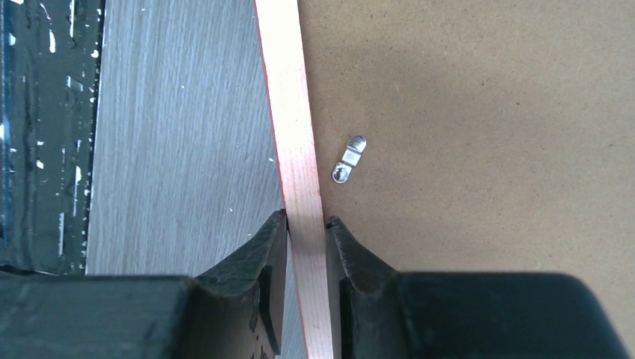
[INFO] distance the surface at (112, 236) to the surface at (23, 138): 0.093 metres.
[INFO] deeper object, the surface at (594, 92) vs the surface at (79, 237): The surface at (79, 237).
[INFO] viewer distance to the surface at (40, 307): 0.032 metres.
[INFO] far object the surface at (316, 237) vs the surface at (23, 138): The surface at (23, 138).
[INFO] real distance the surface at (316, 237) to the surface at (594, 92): 0.190 metres.
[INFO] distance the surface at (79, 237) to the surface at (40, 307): 0.273 metres.
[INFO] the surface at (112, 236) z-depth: 0.252 metres.
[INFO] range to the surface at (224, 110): 0.224 metres.
